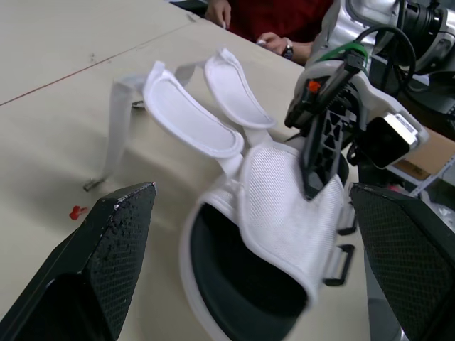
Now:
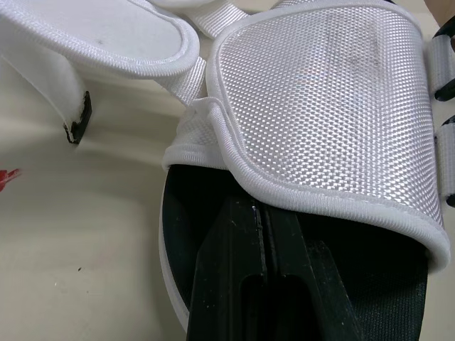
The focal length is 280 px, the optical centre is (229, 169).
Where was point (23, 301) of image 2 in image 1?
hidden
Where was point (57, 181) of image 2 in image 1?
hidden
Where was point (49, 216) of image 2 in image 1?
hidden
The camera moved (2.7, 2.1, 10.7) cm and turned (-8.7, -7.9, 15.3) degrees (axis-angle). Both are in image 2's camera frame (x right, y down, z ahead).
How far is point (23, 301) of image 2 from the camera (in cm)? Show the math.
In image 1: hidden, so can't triangulate
Depth ≈ 9.2 cm
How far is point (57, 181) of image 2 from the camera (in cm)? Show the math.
In image 1: hidden, so can't triangulate
Depth ≈ 12.3 cm
